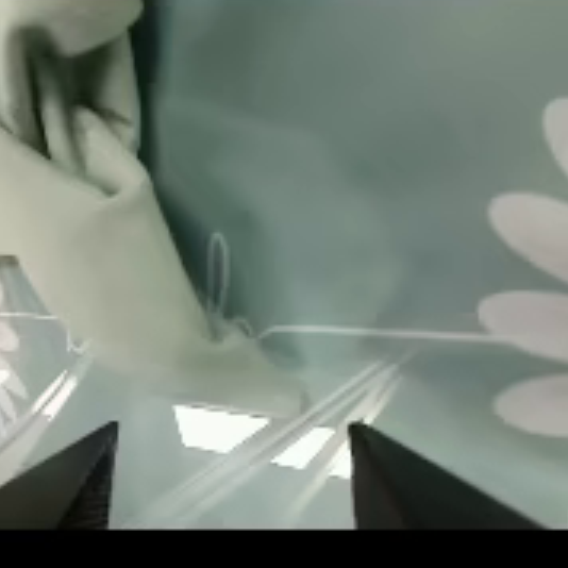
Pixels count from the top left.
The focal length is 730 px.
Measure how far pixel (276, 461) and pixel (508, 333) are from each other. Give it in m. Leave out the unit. 0.094
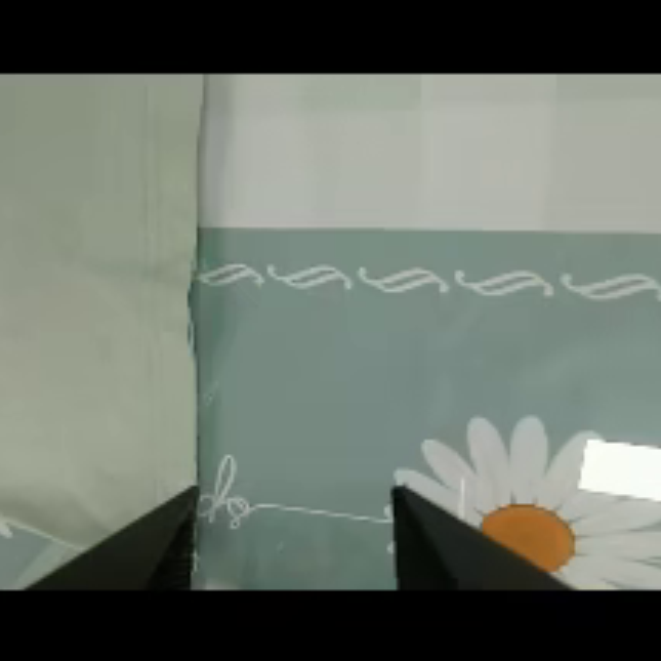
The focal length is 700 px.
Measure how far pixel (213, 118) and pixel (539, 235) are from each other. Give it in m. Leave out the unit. 0.128
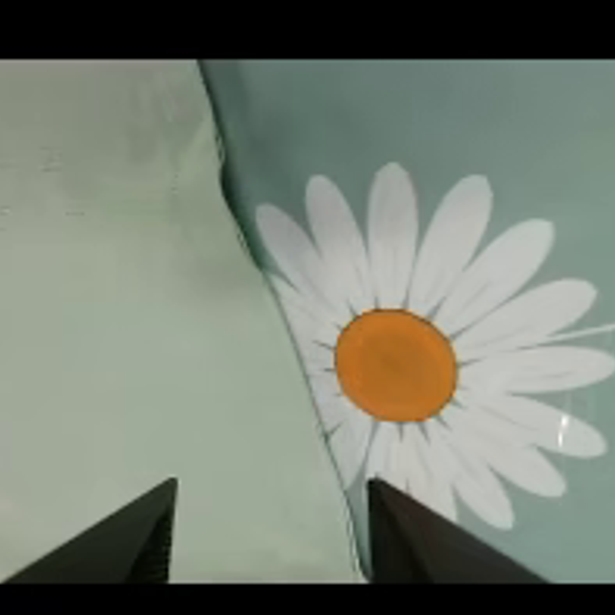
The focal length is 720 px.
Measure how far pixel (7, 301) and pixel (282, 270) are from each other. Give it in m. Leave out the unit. 0.119
